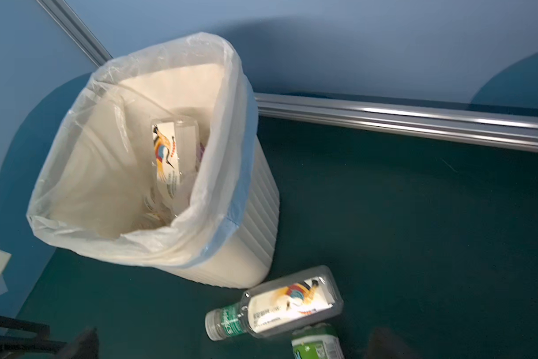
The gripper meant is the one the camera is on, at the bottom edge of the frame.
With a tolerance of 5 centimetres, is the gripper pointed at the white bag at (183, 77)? No.
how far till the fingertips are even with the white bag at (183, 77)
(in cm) 34.6
